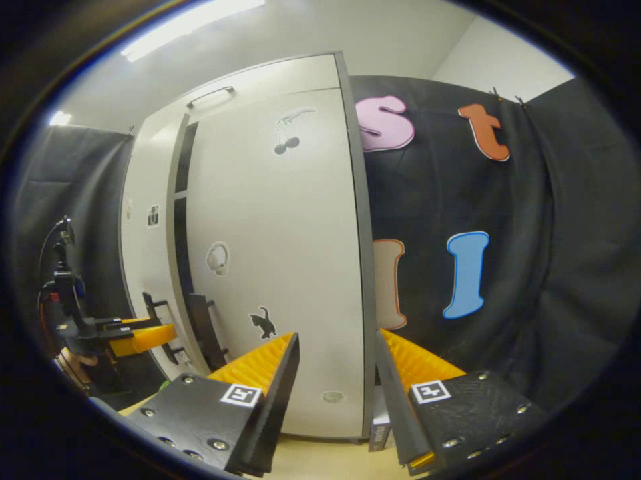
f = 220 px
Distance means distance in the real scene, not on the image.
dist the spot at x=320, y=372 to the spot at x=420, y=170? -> Approx. 57 centimetres.
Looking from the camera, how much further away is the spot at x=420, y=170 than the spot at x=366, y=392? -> Approx. 25 centimetres.
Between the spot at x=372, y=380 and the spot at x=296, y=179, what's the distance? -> Approx. 35 centimetres.
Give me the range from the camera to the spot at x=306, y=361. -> Approx. 27 centimetres.
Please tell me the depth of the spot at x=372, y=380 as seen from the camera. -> Approx. 26 centimetres.
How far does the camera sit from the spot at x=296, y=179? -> Approx. 26 centimetres.
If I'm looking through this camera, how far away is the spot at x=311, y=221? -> Approx. 26 centimetres.
